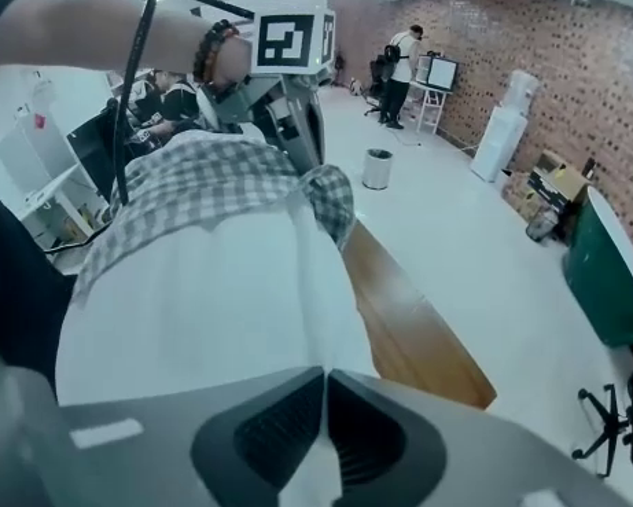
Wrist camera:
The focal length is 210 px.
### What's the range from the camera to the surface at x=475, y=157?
approximately 2.04 m

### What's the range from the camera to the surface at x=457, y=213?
approximately 1.64 m

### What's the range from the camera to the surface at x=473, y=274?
approximately 1.23 m

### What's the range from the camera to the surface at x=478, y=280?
approximately 1.19 m

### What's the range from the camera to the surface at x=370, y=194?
approximately 1.84 m

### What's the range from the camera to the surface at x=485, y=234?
approximately 1.47 m

